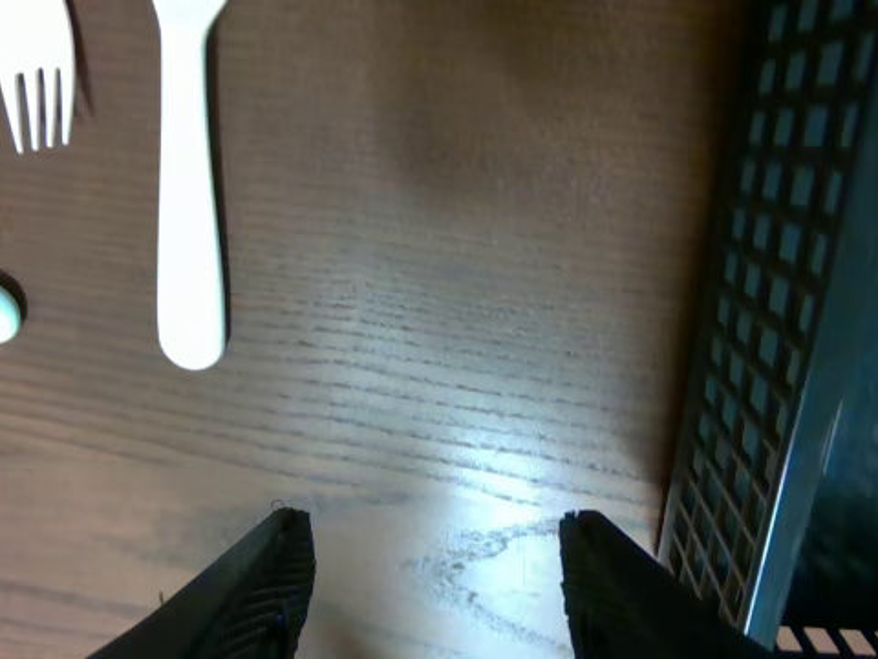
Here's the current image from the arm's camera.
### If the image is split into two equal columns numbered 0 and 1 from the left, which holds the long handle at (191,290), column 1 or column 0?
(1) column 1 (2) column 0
2

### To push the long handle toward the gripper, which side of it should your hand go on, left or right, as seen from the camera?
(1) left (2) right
1

